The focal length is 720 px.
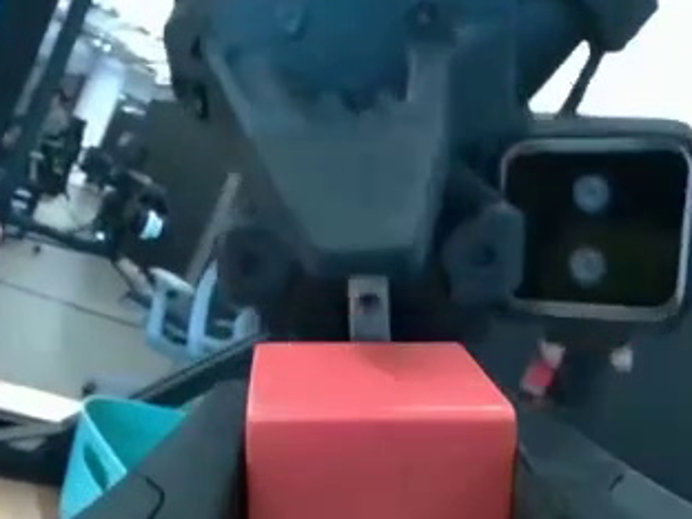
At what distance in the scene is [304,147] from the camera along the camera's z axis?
0.425 feet

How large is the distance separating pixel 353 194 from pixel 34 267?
156.75 inches

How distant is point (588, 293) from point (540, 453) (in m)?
0.110

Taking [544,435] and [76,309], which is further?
[76,309]

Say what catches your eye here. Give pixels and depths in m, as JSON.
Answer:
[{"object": "red block", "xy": [380, 477], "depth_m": 0.081}]

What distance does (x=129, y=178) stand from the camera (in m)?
1.587

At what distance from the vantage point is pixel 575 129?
0.184 m

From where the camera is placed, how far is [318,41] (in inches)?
5.30

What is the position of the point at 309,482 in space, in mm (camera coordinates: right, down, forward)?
(-4, 25, 80)

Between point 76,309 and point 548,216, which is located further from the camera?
point 76,309

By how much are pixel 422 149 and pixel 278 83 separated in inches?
1.15

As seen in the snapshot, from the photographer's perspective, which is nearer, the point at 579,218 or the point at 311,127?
the point at 311,127

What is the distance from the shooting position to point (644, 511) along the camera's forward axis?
0.068 meters

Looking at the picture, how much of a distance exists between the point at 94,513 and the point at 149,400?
1.635ft

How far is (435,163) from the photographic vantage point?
0.130 m

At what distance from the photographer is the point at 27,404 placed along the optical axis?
0.602 m

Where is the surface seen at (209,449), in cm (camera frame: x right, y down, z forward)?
(-1.5, 2.1, 7.9)

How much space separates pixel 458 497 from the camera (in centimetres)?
8.2
